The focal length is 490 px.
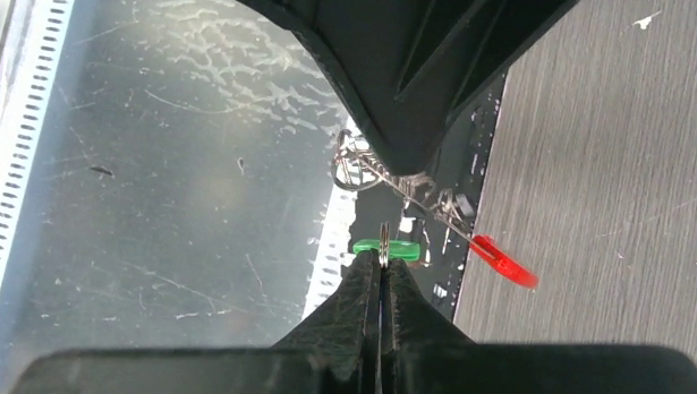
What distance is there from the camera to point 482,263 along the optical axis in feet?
1.30

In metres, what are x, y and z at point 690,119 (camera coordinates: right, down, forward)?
(0.269, -0.061, 0.361)

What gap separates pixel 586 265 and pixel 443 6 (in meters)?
0.33

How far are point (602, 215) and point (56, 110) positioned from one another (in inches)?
21.55

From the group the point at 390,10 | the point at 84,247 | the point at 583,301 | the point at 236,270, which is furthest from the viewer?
the point at 84,247

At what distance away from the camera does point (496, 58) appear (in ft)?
0.40

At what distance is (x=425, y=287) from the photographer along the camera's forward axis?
1.341 feet

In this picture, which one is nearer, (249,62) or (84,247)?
(249,62)

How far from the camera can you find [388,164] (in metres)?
0.15

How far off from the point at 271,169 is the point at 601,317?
30.9 centimetres

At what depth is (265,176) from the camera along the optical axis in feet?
1.51

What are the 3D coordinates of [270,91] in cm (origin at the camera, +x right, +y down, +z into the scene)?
(-7.2, -9.9, 47.0)

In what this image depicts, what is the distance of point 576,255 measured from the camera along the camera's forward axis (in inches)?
14.79

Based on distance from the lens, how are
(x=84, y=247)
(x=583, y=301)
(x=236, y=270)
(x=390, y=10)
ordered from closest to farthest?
1. (x=390, y=10)
2. (x=583, y=301)
3. (x=236, y=270)
4. (x=84, y=247)

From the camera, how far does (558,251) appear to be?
38.0 cm

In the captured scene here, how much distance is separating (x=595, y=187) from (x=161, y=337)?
0.41m

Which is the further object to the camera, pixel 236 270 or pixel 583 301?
pixel 236 270

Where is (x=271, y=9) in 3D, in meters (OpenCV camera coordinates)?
(-0.012, -0.030, 0.080)

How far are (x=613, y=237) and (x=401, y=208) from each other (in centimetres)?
17.3

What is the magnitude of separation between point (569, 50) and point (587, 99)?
0.146ft

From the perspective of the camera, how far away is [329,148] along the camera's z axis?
1.463 feet

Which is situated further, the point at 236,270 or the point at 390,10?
the point at 236,270

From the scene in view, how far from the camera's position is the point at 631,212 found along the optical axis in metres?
0.37
